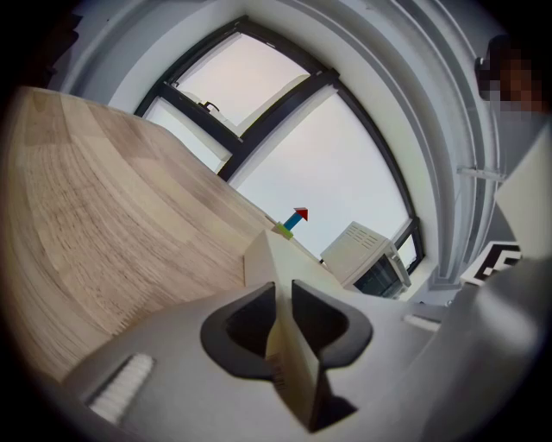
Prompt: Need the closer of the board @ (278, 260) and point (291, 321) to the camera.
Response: point (291, 321)

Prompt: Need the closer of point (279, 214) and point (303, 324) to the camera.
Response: point (303, 324)

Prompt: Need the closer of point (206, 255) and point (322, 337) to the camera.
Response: point (322, 337)

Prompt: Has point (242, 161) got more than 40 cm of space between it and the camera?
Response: Yes.

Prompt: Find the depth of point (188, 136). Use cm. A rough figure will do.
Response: 67

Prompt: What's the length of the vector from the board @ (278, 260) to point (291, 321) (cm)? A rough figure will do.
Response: 7

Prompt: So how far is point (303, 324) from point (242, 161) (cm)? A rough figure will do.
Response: 78

